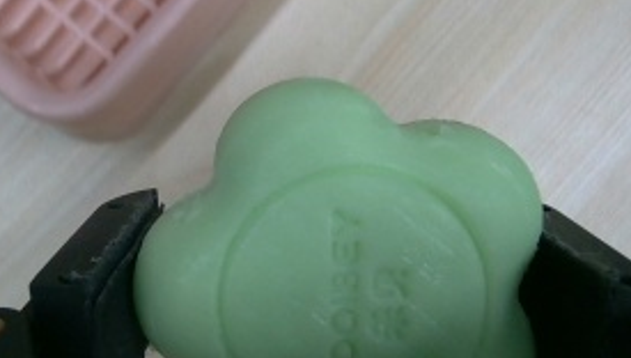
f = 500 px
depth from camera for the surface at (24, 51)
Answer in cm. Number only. 14
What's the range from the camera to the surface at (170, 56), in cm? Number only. 14
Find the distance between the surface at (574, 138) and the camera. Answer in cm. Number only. 18
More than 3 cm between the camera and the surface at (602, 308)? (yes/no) yes
